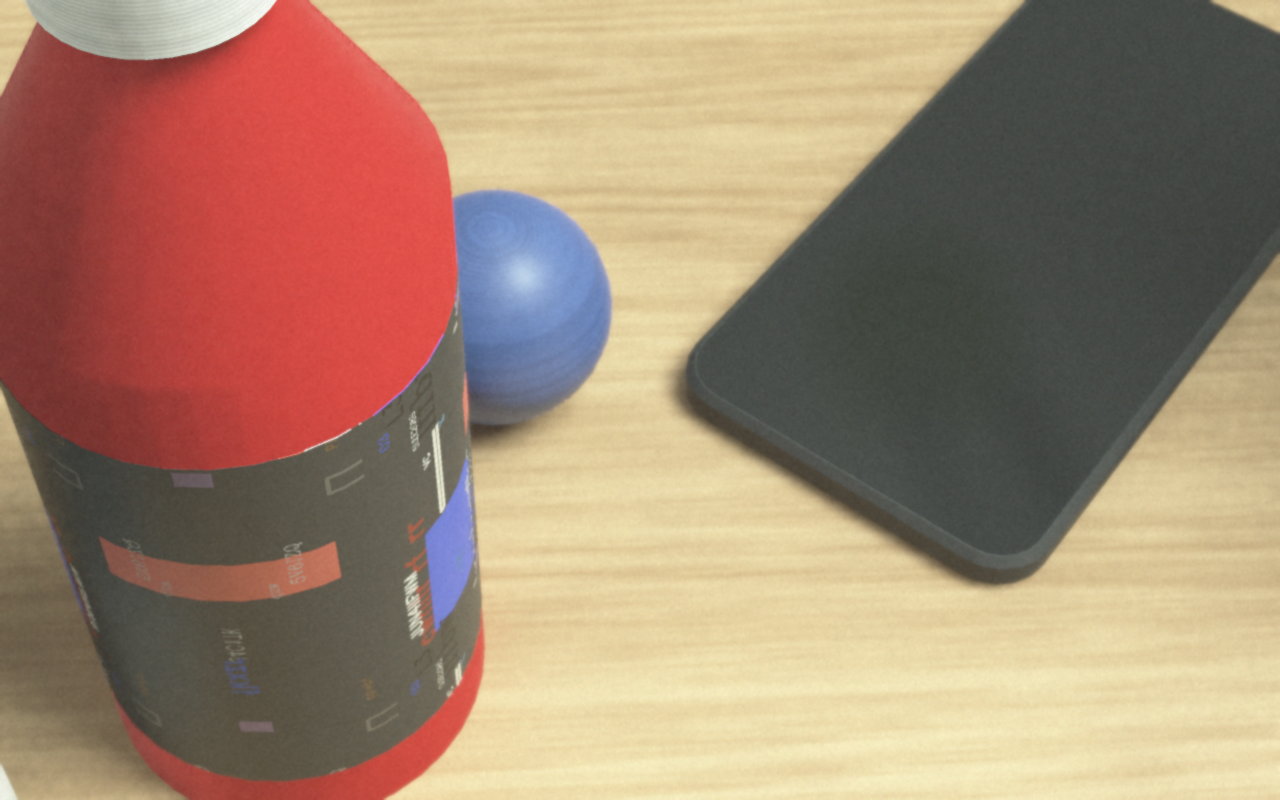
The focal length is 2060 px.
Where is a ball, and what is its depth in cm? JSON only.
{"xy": [526, 304], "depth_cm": 35.5}
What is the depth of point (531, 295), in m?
0.356
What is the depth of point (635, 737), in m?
0.346
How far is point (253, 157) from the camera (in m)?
0.237
